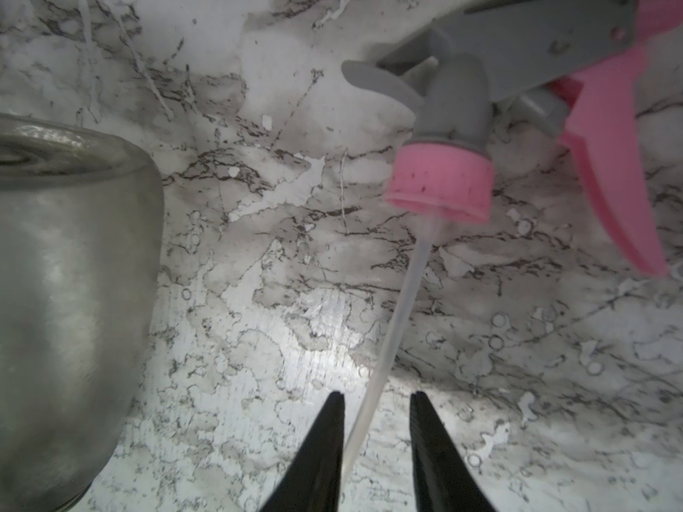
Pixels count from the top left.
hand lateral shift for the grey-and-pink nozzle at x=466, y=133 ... 2.3cm to the right
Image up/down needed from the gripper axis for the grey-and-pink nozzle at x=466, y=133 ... up
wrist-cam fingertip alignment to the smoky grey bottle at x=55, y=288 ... 10.7cm to the left, then 3.5cm up
